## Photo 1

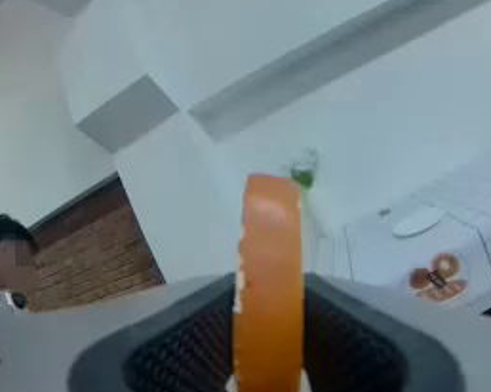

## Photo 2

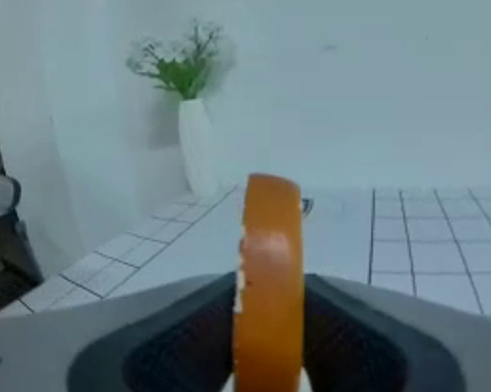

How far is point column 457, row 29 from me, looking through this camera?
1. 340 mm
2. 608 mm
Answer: 1
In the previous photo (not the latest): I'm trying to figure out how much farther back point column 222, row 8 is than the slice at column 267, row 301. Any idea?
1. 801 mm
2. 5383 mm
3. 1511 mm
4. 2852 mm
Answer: 1
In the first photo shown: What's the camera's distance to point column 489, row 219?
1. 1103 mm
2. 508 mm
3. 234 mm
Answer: 2
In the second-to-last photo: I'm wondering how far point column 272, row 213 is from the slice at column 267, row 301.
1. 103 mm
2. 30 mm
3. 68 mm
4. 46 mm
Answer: 2
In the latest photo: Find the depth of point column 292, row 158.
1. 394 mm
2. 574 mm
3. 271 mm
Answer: 2
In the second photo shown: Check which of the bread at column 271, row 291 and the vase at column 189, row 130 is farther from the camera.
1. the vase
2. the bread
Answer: 1
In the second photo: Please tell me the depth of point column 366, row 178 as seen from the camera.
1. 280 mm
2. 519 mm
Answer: 2
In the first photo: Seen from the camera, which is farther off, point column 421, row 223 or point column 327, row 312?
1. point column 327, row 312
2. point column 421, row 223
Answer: 2
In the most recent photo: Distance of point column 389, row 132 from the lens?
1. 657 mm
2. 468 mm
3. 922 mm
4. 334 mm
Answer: 2
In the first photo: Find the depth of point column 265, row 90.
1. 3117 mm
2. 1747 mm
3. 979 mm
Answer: 3
